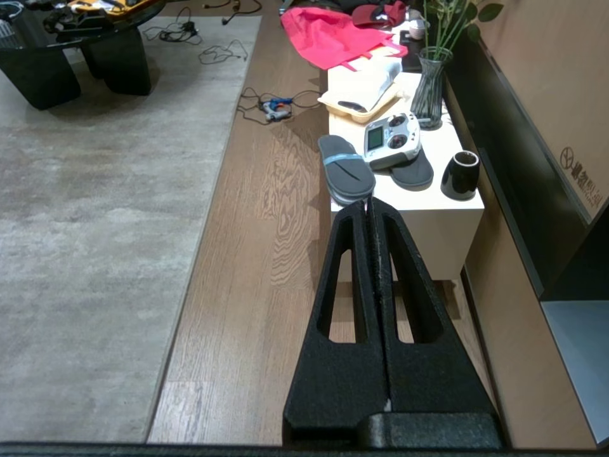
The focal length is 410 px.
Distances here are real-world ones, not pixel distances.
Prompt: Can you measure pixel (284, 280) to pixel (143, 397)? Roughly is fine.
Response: I'd say 51 cm.

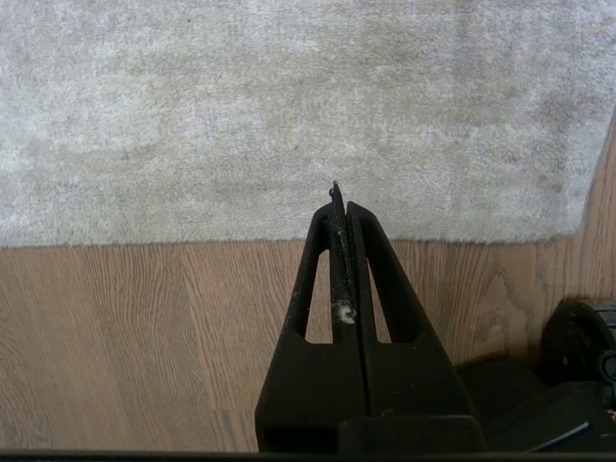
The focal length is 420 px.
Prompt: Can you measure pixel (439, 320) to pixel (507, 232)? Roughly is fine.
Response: I'd say 15 cm.

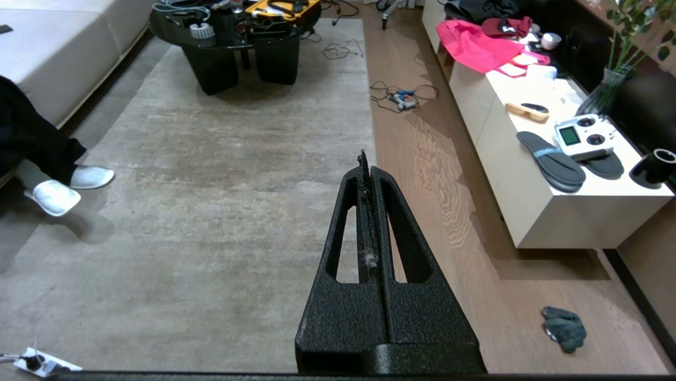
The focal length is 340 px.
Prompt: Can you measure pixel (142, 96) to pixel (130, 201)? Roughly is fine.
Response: I'd say 85 cm.

